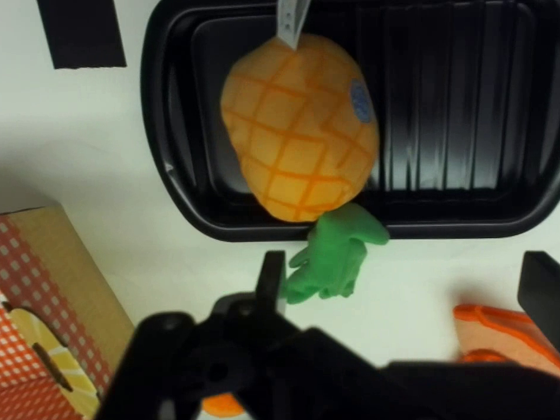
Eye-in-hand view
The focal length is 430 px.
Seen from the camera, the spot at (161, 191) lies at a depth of 12.8 inches.
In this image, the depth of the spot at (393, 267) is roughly 12.4 inches.
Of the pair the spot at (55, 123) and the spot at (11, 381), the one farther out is the spot at (11, 381).
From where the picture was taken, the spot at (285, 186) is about 8.6 inches away.
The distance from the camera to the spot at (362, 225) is 9.9 inches.
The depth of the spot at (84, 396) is 9.8 inches.
